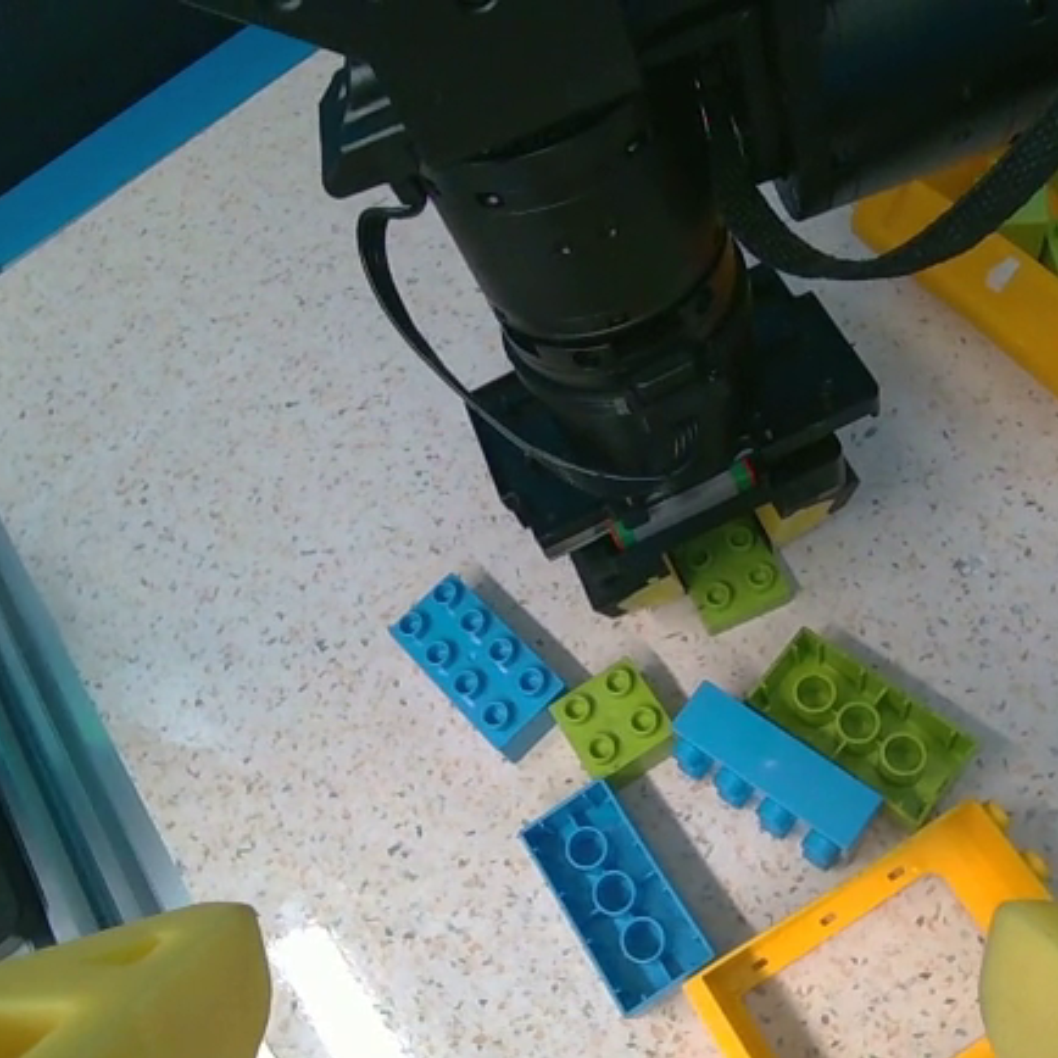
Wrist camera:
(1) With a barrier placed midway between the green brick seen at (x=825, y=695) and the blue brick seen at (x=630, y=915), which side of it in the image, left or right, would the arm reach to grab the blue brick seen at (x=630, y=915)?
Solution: Left.
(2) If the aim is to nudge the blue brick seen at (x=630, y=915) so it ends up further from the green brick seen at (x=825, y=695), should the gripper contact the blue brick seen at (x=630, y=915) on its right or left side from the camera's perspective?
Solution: Right.
